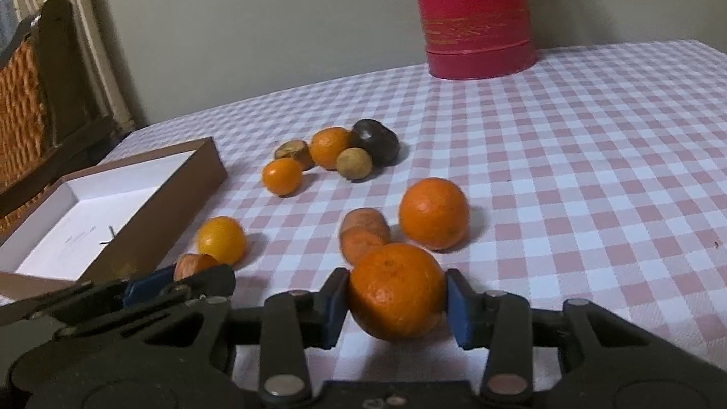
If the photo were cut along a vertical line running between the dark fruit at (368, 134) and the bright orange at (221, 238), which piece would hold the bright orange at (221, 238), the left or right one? left
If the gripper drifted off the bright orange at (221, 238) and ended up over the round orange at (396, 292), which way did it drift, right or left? right
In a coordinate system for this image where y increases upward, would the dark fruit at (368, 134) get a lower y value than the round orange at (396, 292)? no
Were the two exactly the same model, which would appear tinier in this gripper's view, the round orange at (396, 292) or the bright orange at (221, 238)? the bright orange
